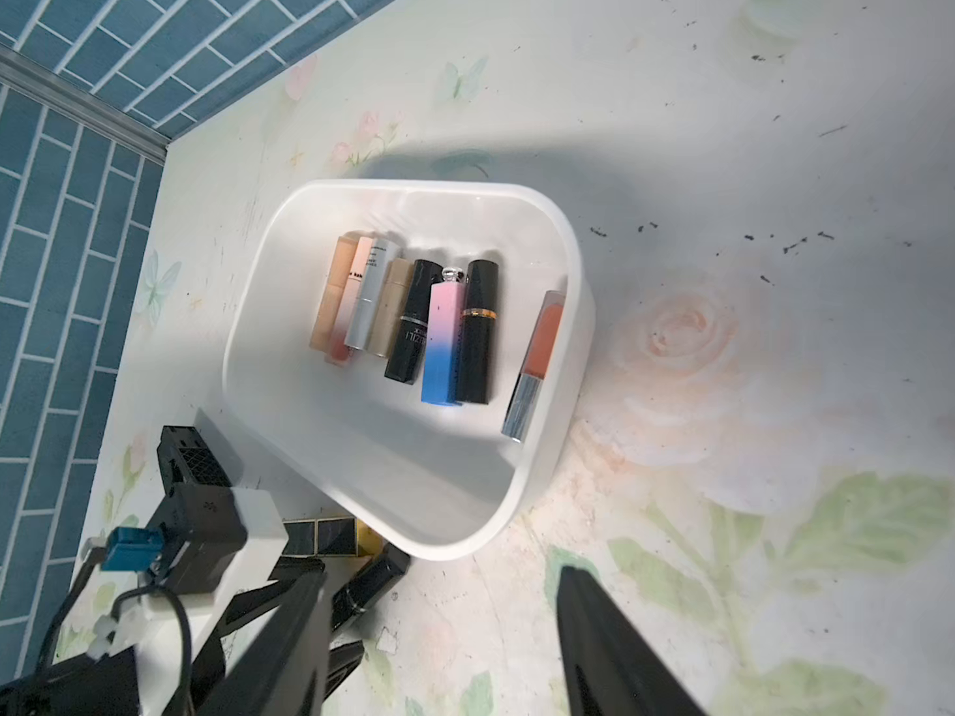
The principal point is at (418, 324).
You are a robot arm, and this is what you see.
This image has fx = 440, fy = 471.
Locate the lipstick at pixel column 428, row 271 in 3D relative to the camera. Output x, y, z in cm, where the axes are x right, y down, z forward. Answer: (-0.2, -4.1, 29.3)
